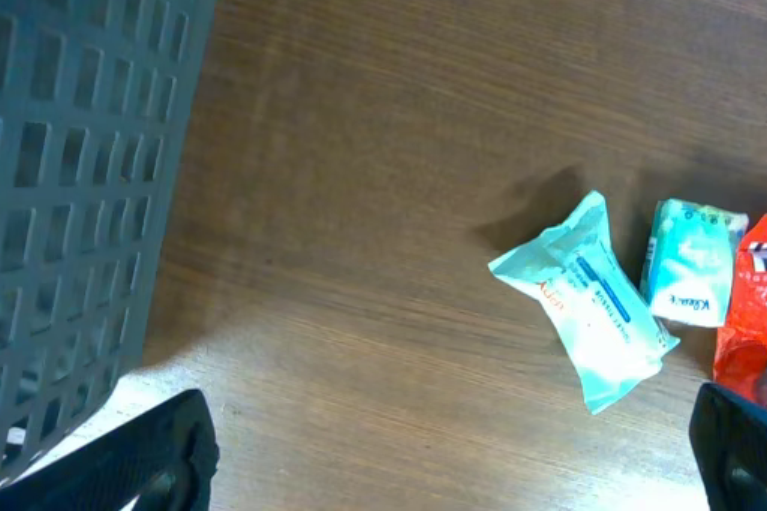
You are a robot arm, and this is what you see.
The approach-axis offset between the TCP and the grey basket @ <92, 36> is 16.5 cm.
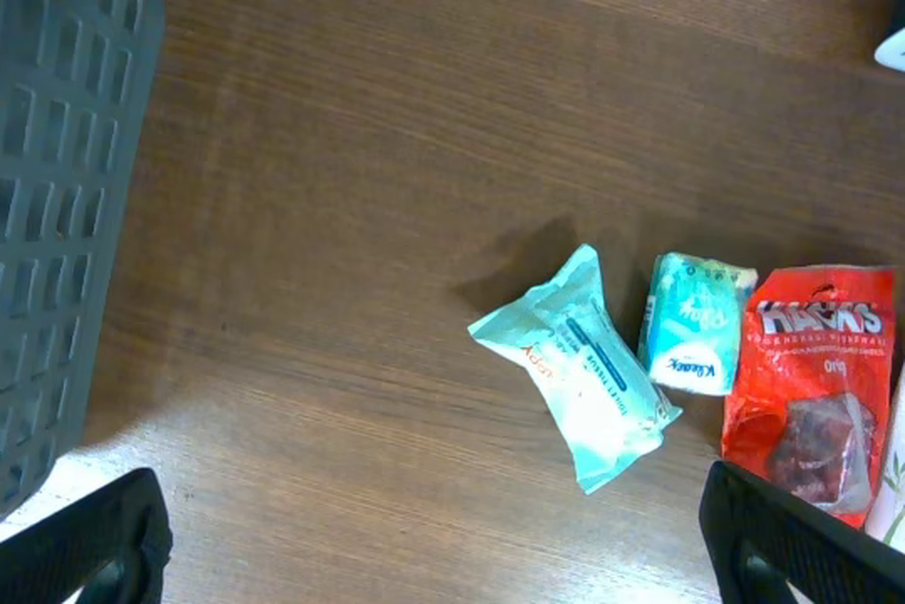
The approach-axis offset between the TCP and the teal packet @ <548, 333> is 19.3 cm.
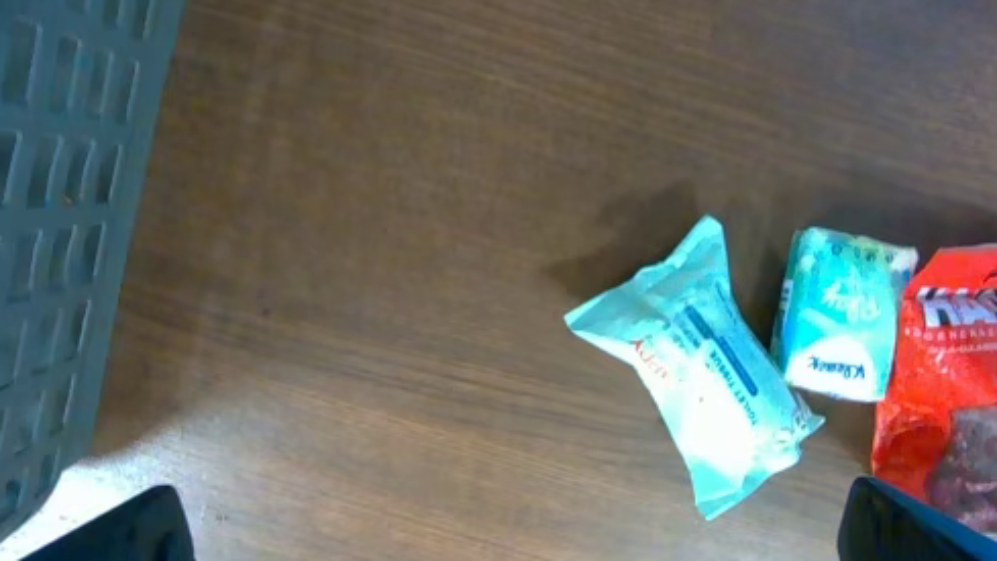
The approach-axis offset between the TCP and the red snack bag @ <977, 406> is 17.8 cm.
